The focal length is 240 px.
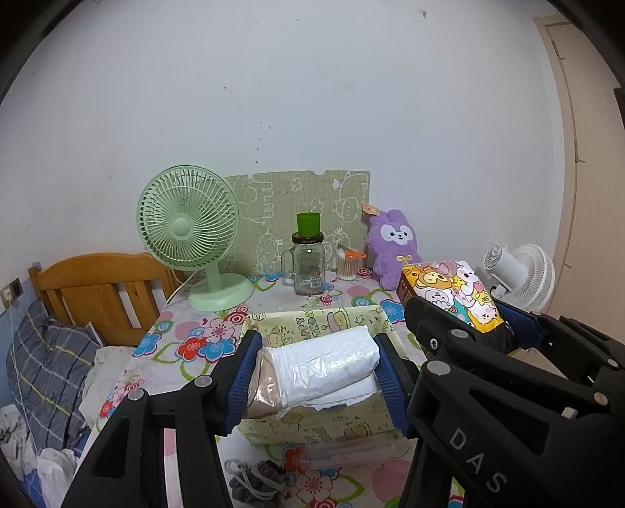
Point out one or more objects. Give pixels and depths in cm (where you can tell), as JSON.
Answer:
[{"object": "bed headboard", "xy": [102, 291]}, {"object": "cotton-swab cup", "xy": [349, 265], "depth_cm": 61.9}, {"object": "grey drawstring pouch", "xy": [256, 481]}, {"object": "green desk fan", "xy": [191, 238], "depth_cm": 40.2}, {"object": "yellow-green cartoon fabric box", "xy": [313, 424], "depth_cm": 21.1}]

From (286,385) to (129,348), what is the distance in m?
0.648

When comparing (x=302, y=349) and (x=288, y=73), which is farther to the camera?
(x=288, y=73)

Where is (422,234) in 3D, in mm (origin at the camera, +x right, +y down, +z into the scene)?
(340, -123, 700)

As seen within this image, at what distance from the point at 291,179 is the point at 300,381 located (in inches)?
23.01

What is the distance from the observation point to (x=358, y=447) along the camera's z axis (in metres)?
0.215

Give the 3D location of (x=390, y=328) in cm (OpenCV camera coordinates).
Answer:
(9.7, 7.1, 29.3)

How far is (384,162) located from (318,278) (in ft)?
1.230

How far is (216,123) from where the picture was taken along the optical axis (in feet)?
1.659

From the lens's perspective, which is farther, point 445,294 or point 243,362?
point 445,294

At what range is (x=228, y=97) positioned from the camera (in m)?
0.478

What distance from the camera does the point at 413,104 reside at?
52.9 cm

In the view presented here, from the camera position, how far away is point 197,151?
529 mm

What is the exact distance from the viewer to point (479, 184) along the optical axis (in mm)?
646

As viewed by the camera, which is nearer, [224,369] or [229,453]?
[224,369]

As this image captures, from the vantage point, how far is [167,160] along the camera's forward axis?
1.712ft

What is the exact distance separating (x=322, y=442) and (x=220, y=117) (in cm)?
71.1

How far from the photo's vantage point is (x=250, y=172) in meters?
0.577
